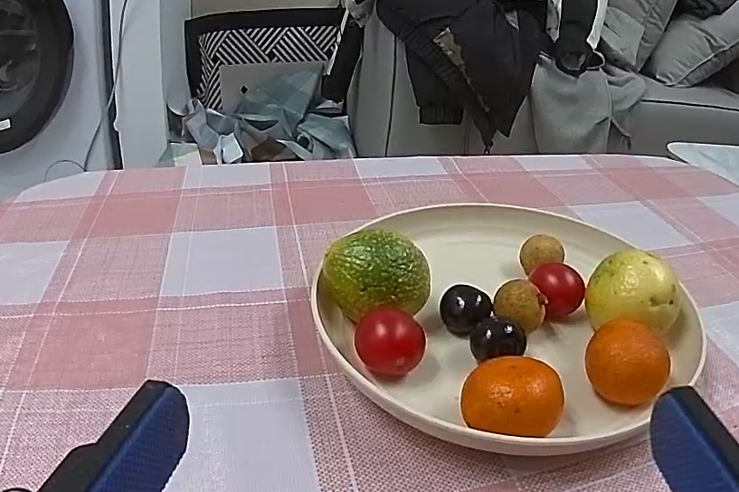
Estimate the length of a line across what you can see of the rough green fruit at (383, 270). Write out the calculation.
Real span ≈ 5.1 cm
Endpoints: (318, 281), (428, 263)
Apparent span = √((428 - 318)² + (281 - 263)²) = 111 px
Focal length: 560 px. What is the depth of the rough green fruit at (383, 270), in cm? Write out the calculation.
Distance = focal length × real span / apparent span = 560 × 5.1 / 111 = 25.7 cm
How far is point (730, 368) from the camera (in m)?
0.254
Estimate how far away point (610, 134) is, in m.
1.243
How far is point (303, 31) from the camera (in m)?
1.661
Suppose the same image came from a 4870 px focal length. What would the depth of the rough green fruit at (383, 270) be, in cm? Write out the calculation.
Distance = focal length × real span / apparent span = 4870 × 5.1 / 111 = 223.8 cm
